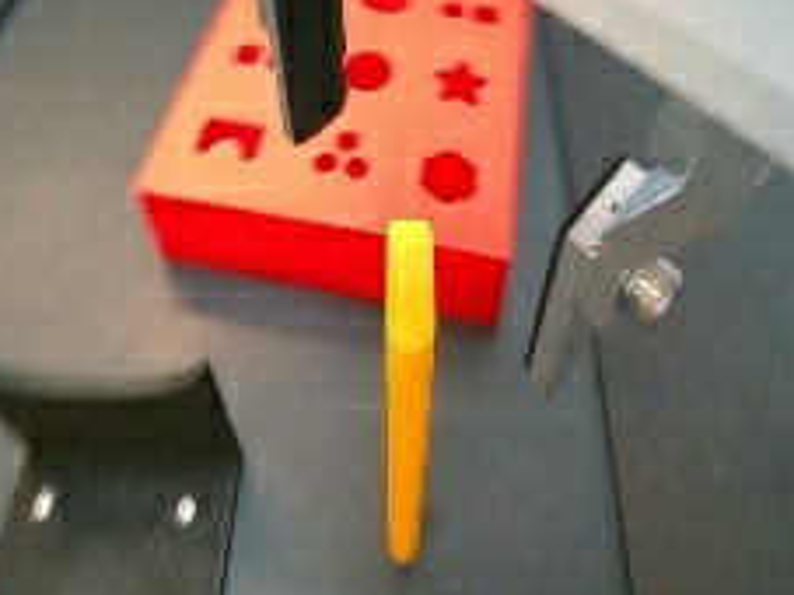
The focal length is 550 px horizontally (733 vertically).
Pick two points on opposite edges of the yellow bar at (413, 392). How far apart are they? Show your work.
True span ≈ 1.4 cm
Edges: (390, 392), (431, 392)
Span in the image = 431 - 390 = 41 px
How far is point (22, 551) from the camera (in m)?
0.28
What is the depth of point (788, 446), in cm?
23.7
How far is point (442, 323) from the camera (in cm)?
34.9
